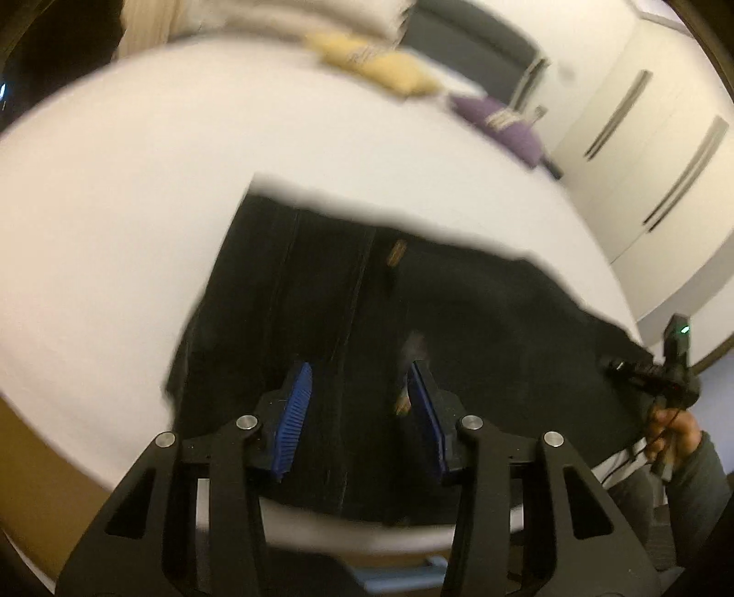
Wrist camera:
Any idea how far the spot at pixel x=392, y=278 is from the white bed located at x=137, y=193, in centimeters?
29.3 centimeters.
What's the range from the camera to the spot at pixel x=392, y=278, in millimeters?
239 millimeters.
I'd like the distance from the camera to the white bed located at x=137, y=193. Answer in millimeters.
228 millimeters.
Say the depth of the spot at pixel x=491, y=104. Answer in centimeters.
85.7 centimeters.
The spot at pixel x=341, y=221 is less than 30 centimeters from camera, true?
Yep.
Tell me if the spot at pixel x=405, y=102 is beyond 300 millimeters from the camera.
Yep.
